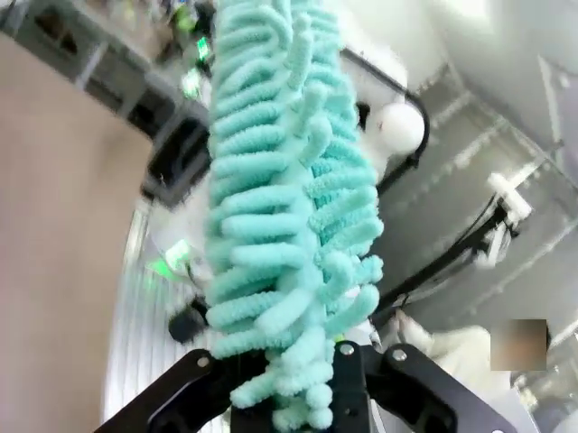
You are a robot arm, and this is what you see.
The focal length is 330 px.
How far into the scene is point column 468, row 129, counting from the camera? around 2.48 metres
How far into the scene is point column 424, row 189, counting from the camera? around 2.59 metres
How far into the scene is point column 98, row 342, counting from the camera? around 0.42 metres
